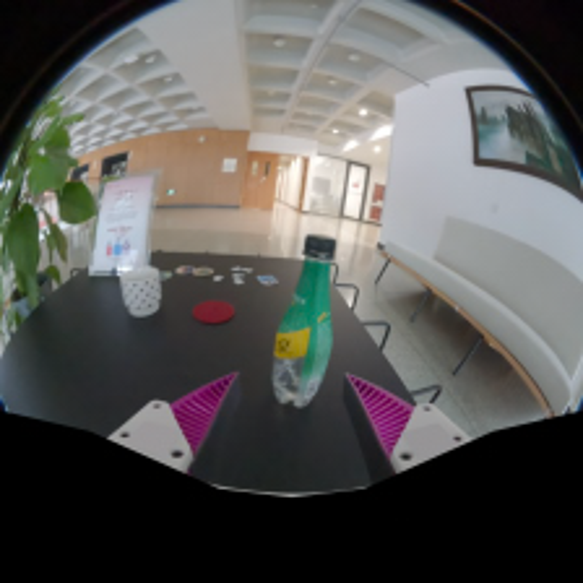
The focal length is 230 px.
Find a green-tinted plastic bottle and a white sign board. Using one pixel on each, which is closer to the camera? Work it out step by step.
Green-tinted plastic bottle: at (303, 350), depth ~ 23.3 cm
White sign board: at (123, 240), depth ~ 53.1 cm
Depths: 23.3 < 53.1
Closer: green-tinted plastic bottle
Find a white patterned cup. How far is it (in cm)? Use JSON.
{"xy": [141, 287], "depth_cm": 36.6}
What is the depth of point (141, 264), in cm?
55.6
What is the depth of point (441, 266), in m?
1.262
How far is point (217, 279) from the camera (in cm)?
61.5
